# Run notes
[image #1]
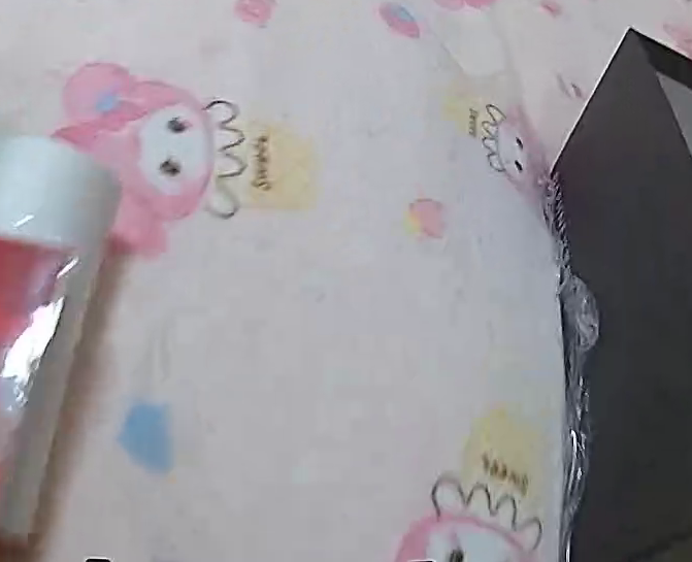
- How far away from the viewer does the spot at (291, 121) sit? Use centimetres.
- 24.4cm.
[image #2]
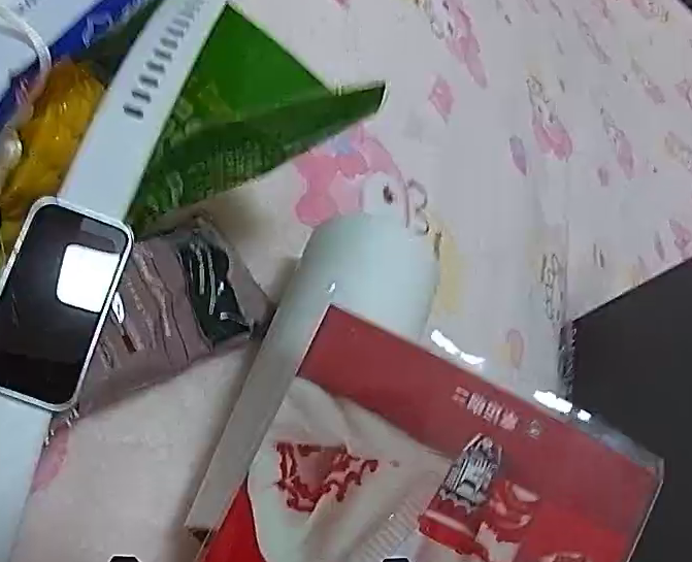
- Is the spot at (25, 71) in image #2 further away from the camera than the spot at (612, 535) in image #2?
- Nope.
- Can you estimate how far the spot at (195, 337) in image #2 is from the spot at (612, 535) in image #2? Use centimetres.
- 11.4cm.
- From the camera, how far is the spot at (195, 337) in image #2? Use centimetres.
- 16.2cm.
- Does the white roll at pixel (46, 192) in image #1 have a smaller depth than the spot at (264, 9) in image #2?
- Yep.
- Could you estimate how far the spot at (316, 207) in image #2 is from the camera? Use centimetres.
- 21.6cm.
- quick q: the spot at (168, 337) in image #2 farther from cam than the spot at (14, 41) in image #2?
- Yep.
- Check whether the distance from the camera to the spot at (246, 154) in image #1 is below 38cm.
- Yep.
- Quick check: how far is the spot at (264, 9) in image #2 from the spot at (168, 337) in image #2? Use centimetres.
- 14.8cm.
